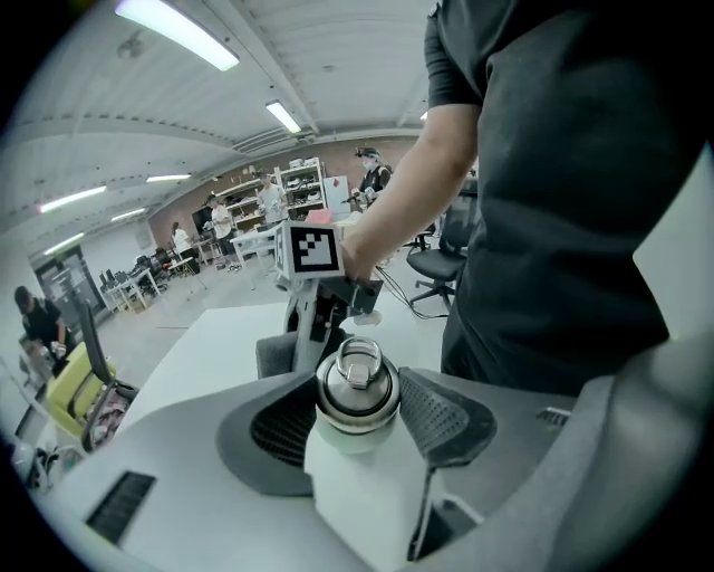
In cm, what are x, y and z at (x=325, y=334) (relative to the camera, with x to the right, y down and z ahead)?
(-3.4, 5.3, 19.0)

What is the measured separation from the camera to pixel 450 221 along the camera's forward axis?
1367 millimetres

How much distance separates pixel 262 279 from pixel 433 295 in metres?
2.51

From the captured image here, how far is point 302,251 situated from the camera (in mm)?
167

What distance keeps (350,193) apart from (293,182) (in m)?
1.36

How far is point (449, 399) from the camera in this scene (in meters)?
0.07

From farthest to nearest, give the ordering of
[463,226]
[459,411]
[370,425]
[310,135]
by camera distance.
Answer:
[310,135] > [463,226] > [370,425] > [459,411]

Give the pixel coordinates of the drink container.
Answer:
(354, 387)

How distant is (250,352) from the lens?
295 mm

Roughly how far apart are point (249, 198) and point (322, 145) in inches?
85.91

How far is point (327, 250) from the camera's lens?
7.18 inches

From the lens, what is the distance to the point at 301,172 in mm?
3366

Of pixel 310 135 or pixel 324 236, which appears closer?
pixel 324 236

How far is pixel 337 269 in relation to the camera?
0.19 m

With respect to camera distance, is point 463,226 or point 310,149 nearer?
point 463,226

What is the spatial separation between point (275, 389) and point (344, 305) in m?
0.15

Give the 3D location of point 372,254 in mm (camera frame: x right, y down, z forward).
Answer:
(24, -50, 237)

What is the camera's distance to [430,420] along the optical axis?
0.08 m
